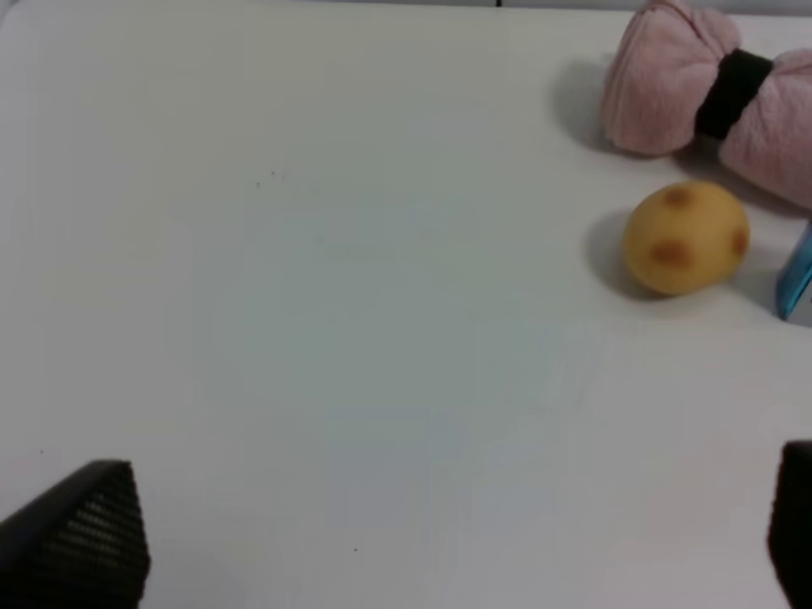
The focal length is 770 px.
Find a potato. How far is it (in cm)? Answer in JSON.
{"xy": [687, 237], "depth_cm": 41.9}
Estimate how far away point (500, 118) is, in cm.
54.7
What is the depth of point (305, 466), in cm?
38.7
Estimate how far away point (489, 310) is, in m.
0.446
